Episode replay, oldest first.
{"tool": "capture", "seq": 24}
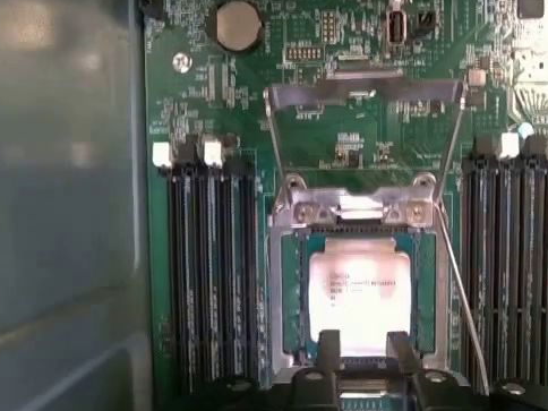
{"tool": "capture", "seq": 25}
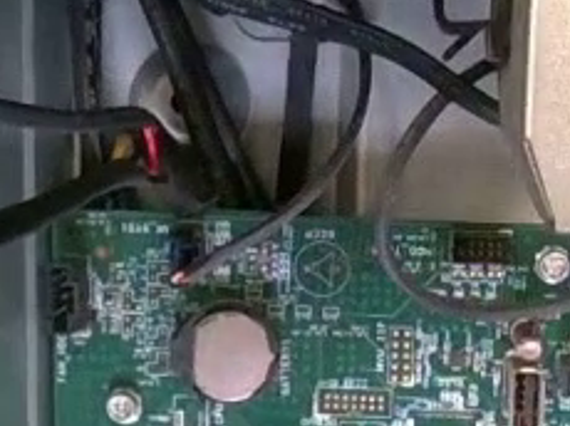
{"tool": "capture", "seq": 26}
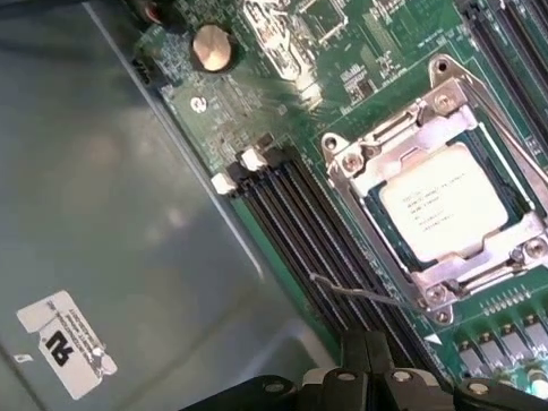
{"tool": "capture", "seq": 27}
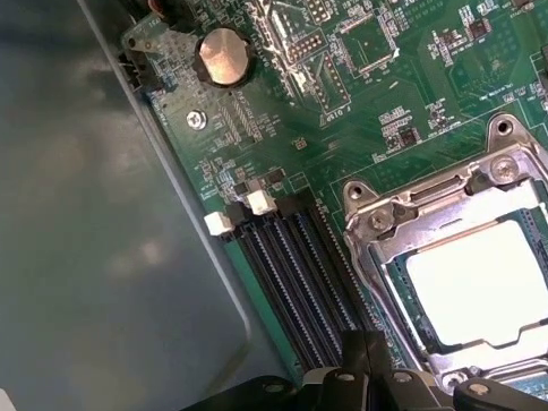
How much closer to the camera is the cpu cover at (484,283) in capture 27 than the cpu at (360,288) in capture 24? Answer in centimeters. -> 2.9 cm
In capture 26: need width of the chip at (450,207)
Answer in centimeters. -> 4.2 cm
